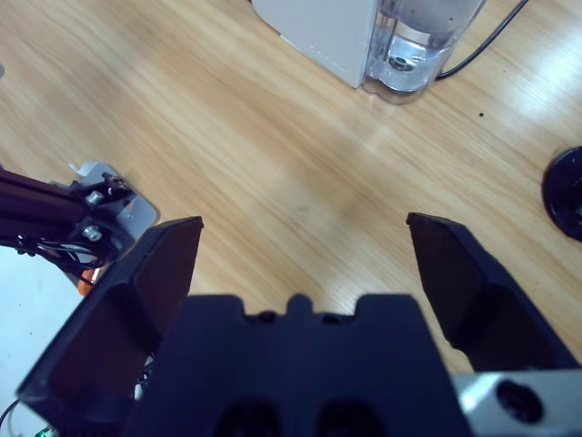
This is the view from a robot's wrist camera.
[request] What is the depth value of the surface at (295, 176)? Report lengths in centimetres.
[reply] Depth: 32.2 cm.
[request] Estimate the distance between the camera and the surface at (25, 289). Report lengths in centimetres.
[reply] Depth: 33.9 cm.
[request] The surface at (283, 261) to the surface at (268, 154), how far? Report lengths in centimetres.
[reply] They're about 13.1 cm apart.
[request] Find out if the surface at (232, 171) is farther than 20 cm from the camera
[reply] yes
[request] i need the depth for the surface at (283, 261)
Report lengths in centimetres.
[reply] 31.1 cm.
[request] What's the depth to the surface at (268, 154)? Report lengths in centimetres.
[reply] It's roughly 32.7 cm from the lens.
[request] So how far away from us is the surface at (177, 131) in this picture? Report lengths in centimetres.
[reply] Estimated at 34.1 cm.
